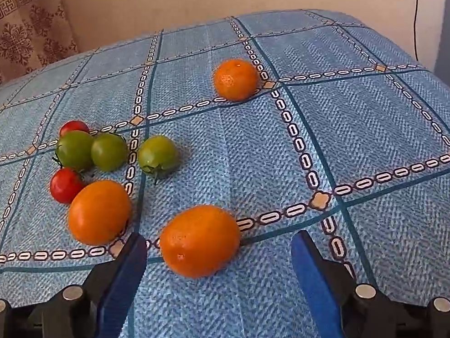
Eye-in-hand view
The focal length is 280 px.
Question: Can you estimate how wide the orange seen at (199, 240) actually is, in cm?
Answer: About 4.0 cm.

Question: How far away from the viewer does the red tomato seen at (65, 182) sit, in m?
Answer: Roughly 0.183 m from the viewpoint.

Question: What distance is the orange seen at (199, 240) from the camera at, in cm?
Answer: I'd say 12.8 cm.

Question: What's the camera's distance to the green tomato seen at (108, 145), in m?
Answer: Maybe 0.199 m.

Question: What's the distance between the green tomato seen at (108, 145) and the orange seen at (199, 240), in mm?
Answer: 113 mm

